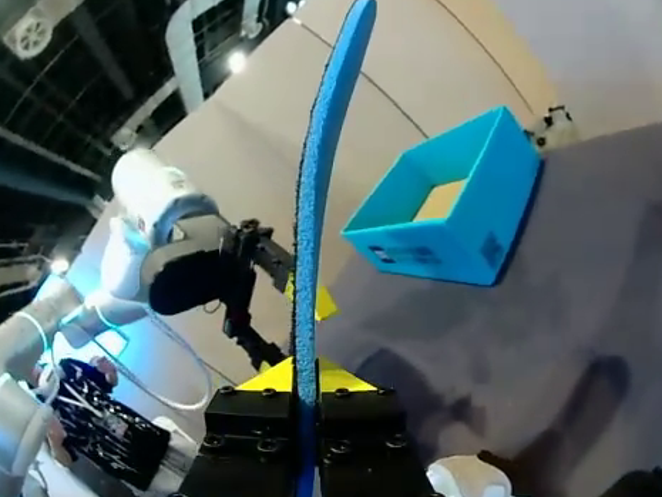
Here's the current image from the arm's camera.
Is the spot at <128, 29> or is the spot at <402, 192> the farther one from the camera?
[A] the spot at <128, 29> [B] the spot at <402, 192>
A
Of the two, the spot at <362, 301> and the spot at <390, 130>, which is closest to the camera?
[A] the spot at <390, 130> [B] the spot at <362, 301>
B
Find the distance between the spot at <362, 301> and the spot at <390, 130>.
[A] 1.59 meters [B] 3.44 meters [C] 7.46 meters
A
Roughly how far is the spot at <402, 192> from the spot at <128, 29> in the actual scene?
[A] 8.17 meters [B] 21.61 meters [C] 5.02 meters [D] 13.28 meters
C
